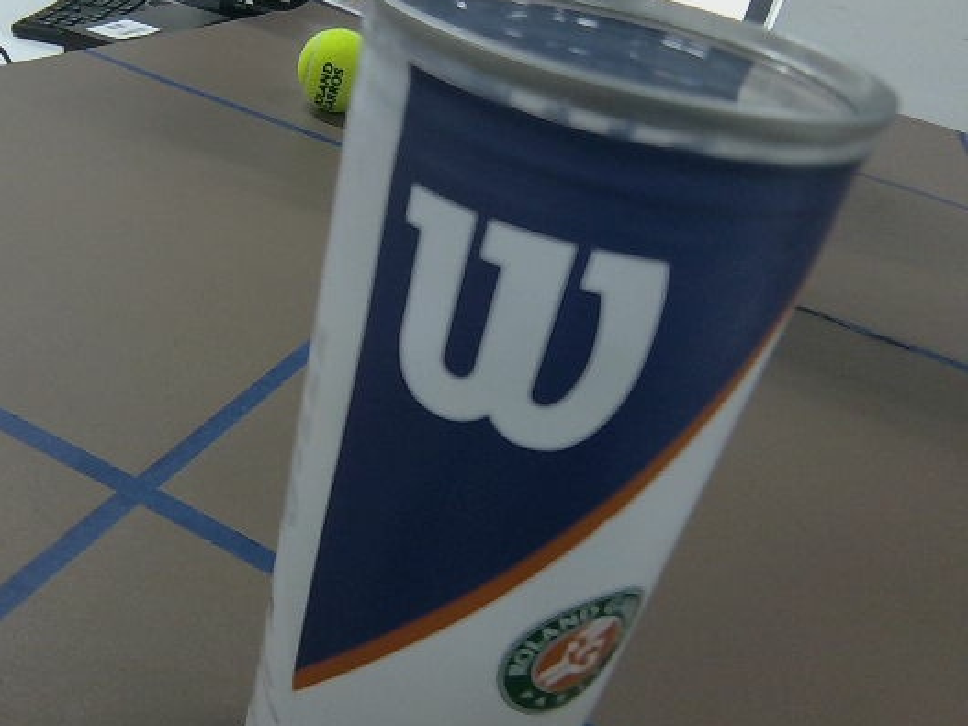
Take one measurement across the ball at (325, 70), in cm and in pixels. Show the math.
Real size ≈ 6.6 cm
Edge pixels: (317, 107), (335, 29)
Apparent size = √((335 - 317)² + (107 - 29)²) = 80 px
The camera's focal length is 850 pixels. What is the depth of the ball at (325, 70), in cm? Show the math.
Depth = focal length × real size / apparent size = 850 × 6.6 / 80 = 70.1 cm
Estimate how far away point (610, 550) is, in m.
0.130
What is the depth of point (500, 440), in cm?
12.0
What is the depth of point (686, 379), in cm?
11.3
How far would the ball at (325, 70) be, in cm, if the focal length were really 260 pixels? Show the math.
Depth = focal length × real size / apparent size = 260 × 6.6 / 80 = 21.4 cm
